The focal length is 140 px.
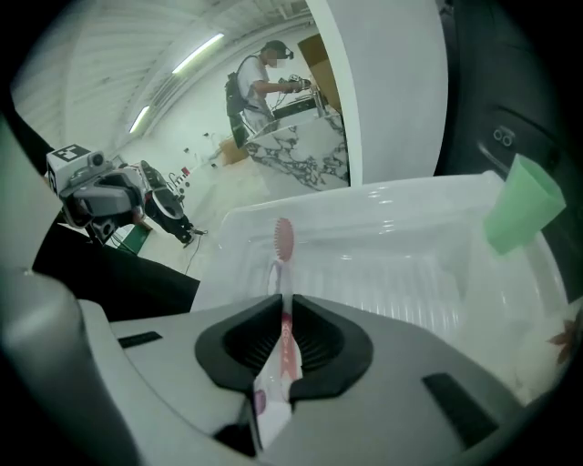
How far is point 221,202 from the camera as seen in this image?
6.717 ft

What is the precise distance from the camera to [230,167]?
2809 millimetres

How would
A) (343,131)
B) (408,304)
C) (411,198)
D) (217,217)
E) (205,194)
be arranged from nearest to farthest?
(408,304) → (411,198) → (343,131) → (217,217) → (205,194)

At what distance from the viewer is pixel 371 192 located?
0.519 feet

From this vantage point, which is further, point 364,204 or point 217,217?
point 217,217

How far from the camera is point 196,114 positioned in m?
2.26

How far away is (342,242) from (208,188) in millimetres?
3095

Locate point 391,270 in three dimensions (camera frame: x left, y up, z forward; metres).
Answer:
(-0.122, -0.051, 0.138)

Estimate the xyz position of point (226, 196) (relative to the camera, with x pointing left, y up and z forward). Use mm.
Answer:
(1017, 528, 2104)

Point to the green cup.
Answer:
(521, 216)

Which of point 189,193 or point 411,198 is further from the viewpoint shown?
point 189,193

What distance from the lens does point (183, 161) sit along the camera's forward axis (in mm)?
2999

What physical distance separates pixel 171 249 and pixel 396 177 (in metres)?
2.69

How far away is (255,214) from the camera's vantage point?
8.66 inches

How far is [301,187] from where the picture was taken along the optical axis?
0.77m

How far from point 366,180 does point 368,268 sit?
0.30m

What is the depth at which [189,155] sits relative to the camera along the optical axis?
117.40 inches

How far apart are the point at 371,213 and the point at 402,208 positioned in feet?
0.13

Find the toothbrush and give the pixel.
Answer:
[284, 238]
